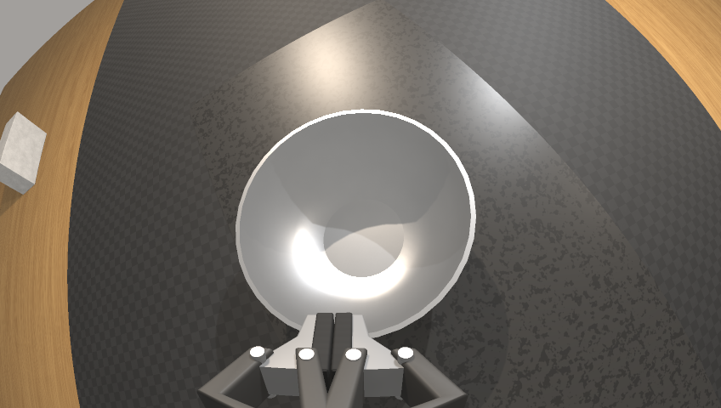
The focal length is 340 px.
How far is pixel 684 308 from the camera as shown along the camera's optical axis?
0.181 metres

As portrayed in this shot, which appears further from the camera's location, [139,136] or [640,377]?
[139,136]

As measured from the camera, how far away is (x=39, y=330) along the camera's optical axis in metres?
1.174

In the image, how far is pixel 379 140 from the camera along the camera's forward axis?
249mm

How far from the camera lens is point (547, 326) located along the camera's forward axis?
20.7 centimetres

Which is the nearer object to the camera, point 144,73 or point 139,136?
point 139,136

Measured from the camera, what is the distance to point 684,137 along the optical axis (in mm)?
233

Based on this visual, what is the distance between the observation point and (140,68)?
430 millimetres

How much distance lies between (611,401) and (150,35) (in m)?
0.764

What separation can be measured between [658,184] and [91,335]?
0.579m

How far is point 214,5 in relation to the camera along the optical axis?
0.454 meters

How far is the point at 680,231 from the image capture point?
0.204m

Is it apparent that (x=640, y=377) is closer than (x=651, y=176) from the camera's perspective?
Yes

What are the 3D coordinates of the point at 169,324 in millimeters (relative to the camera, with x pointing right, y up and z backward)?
(-170, -107, -260)

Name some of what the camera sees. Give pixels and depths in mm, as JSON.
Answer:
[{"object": "bowl", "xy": [356, 221], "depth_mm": 261}]

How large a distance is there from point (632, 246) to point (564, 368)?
112mm

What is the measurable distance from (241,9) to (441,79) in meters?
0.325

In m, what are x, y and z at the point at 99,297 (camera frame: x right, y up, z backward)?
(-0.281, -0.101, -0.285)
